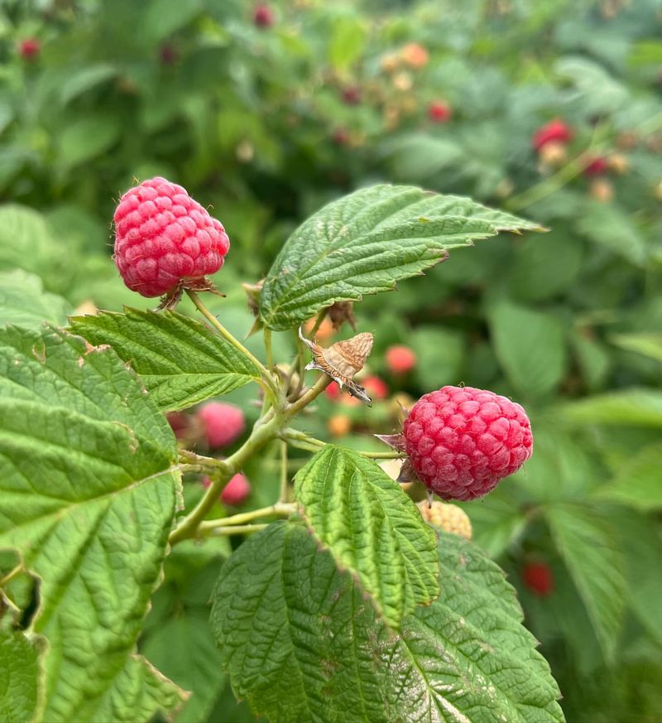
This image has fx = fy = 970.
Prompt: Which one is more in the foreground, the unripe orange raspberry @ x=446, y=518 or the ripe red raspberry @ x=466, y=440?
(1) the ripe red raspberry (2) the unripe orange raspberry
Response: 1

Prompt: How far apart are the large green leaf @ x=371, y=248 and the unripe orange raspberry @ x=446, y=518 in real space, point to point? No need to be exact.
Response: 2 inches

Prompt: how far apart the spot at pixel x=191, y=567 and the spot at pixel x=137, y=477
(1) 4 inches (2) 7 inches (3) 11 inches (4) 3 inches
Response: 4

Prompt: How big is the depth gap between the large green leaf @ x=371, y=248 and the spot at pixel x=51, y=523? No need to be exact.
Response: 1 inch

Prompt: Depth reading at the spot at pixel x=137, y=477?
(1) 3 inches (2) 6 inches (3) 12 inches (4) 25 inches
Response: 2

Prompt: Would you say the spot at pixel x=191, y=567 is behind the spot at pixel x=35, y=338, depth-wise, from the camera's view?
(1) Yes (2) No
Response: 1

